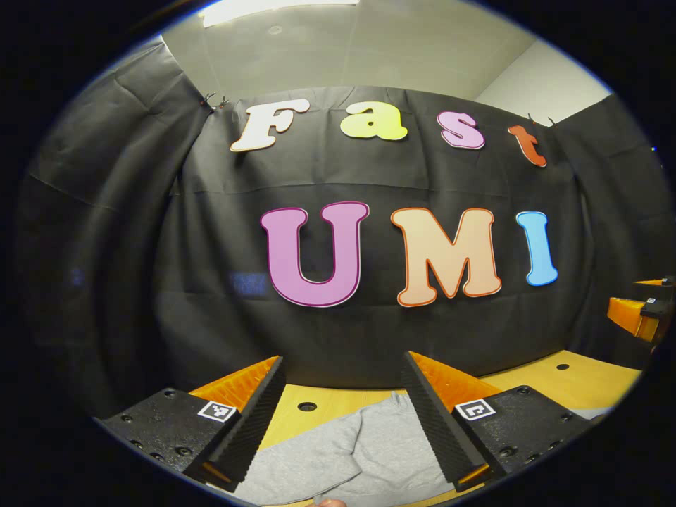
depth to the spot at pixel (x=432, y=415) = 6.9 centimetres
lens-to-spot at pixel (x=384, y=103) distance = 73.3 centimetres
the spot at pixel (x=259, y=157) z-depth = 71.5 centimetres
